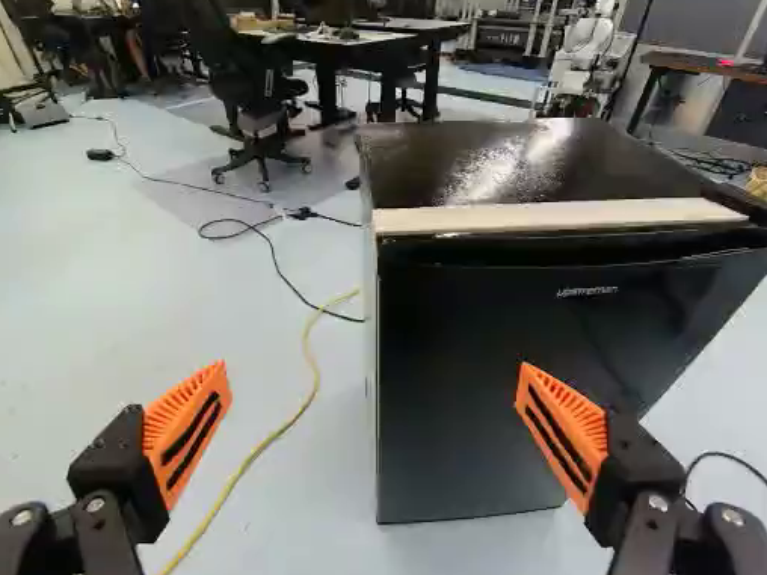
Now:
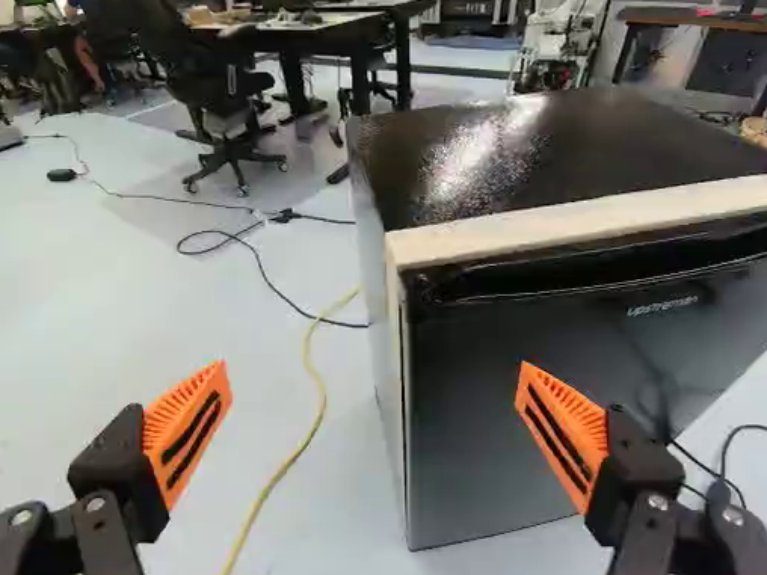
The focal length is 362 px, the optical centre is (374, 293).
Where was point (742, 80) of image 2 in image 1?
[758, 131]
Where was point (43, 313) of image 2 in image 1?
[67, 277]
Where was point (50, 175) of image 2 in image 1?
[89, 153]
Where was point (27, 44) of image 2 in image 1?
[82, 30]
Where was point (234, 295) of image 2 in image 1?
[246, 280]
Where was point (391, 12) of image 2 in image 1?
[425, 36]
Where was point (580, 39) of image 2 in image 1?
[604, 78]
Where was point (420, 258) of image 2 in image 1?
[397, 229]
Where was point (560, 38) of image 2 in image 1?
[584, 75]
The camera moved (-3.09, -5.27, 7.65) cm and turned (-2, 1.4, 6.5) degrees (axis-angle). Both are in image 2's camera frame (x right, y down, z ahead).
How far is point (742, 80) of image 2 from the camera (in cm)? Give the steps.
Match in image 1: (758, 131)
Lens distortion: too large to triangulate
Depth ≈ 226.0 cm
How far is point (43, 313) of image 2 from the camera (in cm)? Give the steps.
Match in image 1: (67, 277)
Lens distortion: small
Corrected for the turn = (67, 277) rotated by (2, -1.4, -6.5) degrees = (51, 300)
Disparity in y = 300 − 313 = -13 px
Pixels from centre = 300 − 293 = 7 px
Depth = (focal length × move down − pixels from centre × move ahead) ÷ disparity = (362 × (-5.27) − 7 × 7.65) ÷ (-13) = (-1907.74 − 53.55) ÷ (-13) = -1961.29 ÷ (-13) = 150.9 cm
